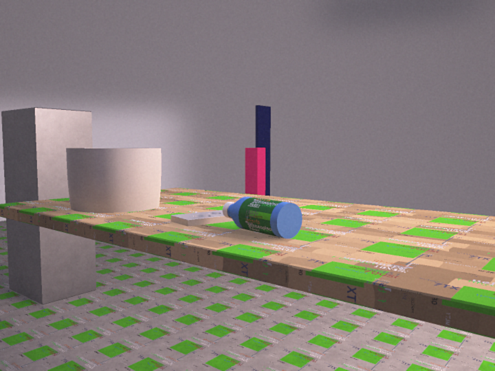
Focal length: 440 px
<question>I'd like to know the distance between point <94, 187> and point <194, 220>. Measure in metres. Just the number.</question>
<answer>0.285</answer>
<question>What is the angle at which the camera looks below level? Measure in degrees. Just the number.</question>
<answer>5</answer>
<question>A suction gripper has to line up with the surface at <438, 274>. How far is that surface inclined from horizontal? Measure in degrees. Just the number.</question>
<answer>0</answer>
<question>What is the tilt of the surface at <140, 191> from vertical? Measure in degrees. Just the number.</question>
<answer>4</answer>
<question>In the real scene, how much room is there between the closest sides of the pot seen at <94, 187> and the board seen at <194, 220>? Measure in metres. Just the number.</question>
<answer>0.166</answer>
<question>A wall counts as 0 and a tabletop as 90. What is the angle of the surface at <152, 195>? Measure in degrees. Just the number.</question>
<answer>5</answer>
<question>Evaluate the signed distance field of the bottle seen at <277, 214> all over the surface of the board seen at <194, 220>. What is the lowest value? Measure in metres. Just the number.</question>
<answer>0.032</answer>
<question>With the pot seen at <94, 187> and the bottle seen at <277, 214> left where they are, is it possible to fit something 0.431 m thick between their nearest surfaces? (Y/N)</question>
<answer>N</answer>
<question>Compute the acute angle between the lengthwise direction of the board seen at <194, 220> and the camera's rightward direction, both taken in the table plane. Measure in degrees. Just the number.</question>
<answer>37</answer>
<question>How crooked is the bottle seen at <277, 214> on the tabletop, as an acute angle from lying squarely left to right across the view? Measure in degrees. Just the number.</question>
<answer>50</answer>
